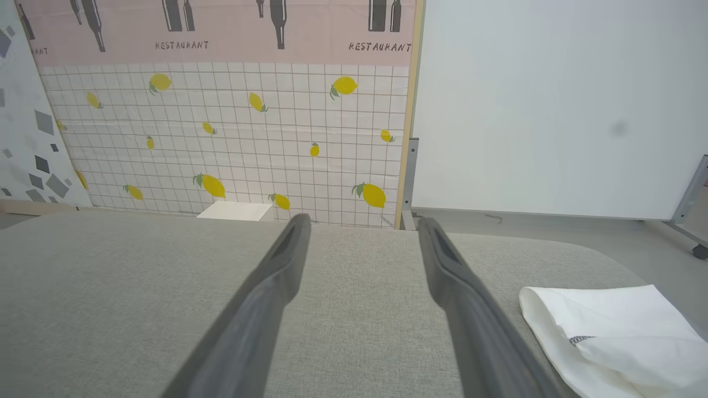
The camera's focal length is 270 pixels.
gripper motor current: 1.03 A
How far is the plain white panel at <553, 110> from where the picture was taken in centimeters? Roughly is fine. Tell me briefly. -> 94 centimetres, roughly.
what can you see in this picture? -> gripper fingers, grey surface, white cloth, white board, patterned backdrop
I need the actual distance from the spot at <250, 124> to the plain white panel at <553, 110>, not the on-screen one. (in centimeters) Roughly is fine. Tell me briefly. -> It's about 104 centimetres.
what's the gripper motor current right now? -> 1.03 A
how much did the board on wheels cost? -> i can't tell what it cost from a photo.
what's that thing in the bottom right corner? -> it looks like a folded white cloth.
